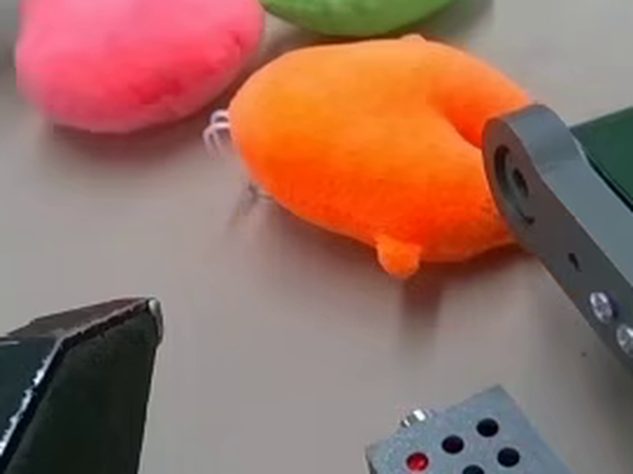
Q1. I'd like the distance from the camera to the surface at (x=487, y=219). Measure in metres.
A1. about 0.281 metres

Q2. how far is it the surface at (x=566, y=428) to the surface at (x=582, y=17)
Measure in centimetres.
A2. about 20.8 centimetres

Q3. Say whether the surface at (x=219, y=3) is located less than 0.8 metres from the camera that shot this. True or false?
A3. true

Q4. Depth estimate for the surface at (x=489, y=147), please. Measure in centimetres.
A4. about 25.3 centimetres

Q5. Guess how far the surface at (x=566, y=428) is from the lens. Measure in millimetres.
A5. about 250 millimetres

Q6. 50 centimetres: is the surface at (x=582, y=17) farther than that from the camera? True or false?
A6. false

